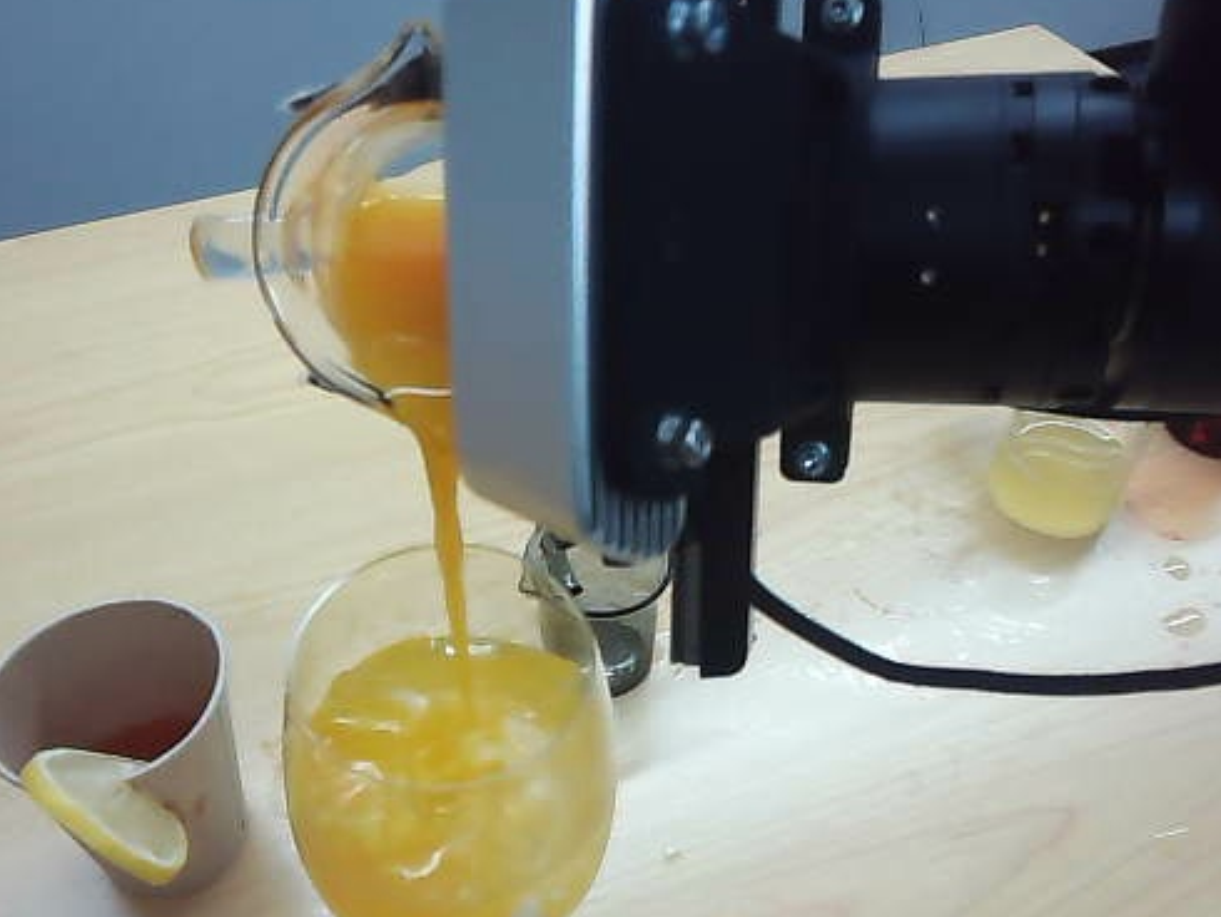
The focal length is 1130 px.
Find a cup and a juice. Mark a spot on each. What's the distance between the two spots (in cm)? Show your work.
Cup: at (120, 679), depth ≈ 40.1 cm
Juice: at (447, 811), depth ≈ 22.8 cm
Difference in the image plane ≈ 13.4 cm
Depth difference = 40.1 - 22.8 = 17.3 cm
Distance = √(difference in the image plane² + depth difference²) = √(13.4² + 17.3²) = 21.9 cm
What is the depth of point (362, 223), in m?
0.21
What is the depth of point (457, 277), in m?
0.14
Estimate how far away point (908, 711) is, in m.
0.47
